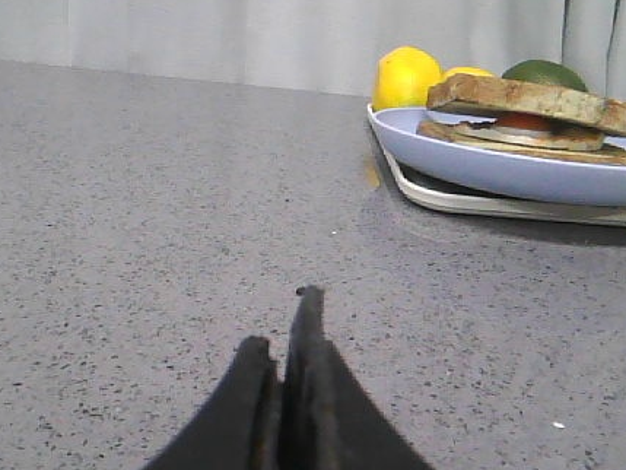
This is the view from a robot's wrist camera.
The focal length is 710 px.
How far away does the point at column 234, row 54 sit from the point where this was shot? 766 mm
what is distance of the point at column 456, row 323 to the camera 333 mm
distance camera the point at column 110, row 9 738 mm
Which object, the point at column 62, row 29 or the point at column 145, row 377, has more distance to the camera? the point at column 62, row 29
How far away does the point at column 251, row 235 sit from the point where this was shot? 399 mm
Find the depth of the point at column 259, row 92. 751 mm
